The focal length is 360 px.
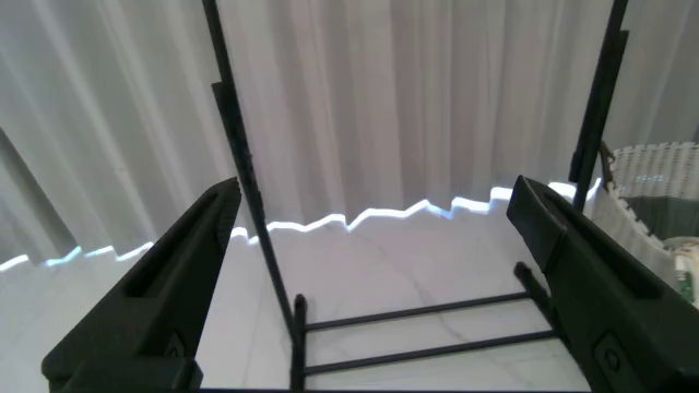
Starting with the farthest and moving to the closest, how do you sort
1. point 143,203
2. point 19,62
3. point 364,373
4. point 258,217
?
point 143,203 > point 19,62 > point 364,373 > point 258,217

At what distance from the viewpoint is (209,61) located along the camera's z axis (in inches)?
43.53

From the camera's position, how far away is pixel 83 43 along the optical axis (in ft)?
3.460

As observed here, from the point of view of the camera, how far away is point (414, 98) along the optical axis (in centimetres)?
125.3

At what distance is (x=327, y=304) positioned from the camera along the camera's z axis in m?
1.126

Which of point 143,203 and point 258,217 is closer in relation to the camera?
point 258,217

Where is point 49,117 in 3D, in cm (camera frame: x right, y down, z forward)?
(-98.9, -26.4, 116.2)

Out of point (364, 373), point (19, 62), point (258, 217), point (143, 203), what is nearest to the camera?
point (258, 217)

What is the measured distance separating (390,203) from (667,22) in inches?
43.81

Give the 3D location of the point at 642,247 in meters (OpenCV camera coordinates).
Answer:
(0.497, 0.085, 0.601)

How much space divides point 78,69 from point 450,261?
135.6 centimetres

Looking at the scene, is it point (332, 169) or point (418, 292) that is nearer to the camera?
point (418, 292)

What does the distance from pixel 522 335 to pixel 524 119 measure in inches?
31.66

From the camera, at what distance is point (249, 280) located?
1240 millimetres

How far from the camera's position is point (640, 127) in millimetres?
1391

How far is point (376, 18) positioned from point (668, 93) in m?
1.142

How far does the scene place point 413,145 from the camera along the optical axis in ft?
4.428

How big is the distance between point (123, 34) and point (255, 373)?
1.052 meters

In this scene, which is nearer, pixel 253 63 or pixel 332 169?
pixel 253 63

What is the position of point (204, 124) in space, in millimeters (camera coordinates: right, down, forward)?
(-491, -246, 1206)

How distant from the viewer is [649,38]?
121.4cm

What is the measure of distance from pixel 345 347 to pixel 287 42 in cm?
92.8

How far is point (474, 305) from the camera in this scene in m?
1.058
